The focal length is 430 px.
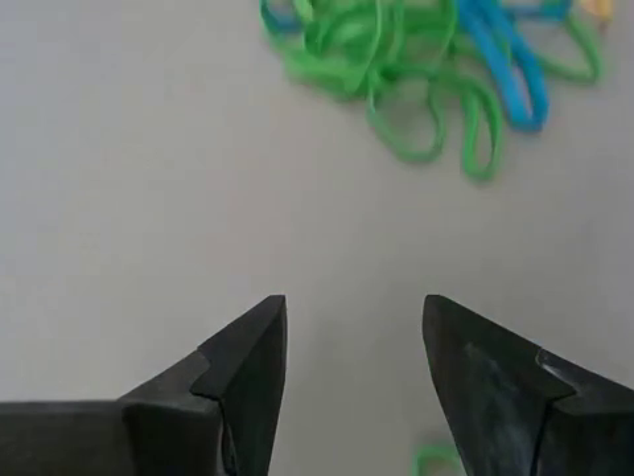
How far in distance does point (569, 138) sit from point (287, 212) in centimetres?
12.4

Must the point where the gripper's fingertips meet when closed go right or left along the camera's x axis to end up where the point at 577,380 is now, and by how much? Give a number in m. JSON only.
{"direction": "right", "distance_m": 0.029}

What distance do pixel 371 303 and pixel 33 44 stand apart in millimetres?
185

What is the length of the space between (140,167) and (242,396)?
5.28 inches

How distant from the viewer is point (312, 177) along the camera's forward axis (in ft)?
0.572

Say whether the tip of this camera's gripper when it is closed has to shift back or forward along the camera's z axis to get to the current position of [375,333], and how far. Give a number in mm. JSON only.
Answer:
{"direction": "forward", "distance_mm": 50}

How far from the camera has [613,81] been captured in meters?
0.188

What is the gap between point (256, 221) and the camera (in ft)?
0.556

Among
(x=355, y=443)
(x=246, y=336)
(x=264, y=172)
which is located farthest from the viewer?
(x=264, y=172)

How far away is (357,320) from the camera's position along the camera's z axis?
16.1cm

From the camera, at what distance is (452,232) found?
0.170 meters

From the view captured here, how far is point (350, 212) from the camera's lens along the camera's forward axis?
0.171 metres

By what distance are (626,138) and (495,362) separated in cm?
16.4

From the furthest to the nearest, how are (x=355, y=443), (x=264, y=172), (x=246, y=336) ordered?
(x=264, y=172) > (x=355, y=443) > (x=246, y=336)

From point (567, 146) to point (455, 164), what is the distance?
50 mm

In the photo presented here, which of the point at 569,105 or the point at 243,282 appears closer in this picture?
the point at 243,282

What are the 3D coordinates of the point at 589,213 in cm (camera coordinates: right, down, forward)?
(11.1, -1.0, 17.3)

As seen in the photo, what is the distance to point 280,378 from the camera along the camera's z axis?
0.314 ft

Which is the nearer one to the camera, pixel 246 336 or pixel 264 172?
pixel 246 336

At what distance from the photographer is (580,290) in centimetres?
16.5

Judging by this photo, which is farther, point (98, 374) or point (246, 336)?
point (98, 374)

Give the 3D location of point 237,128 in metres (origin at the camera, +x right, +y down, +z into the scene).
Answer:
(-0.033, -0.046, 0.179)

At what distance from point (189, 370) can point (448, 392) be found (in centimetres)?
5.5

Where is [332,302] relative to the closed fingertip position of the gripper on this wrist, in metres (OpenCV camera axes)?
(-0.004, 0.004, 0.053)

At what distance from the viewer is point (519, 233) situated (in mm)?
170

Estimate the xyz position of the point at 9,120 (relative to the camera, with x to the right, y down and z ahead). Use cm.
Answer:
(-12.9, -4.9, 17.8)

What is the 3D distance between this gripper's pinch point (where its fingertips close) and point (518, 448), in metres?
0.051
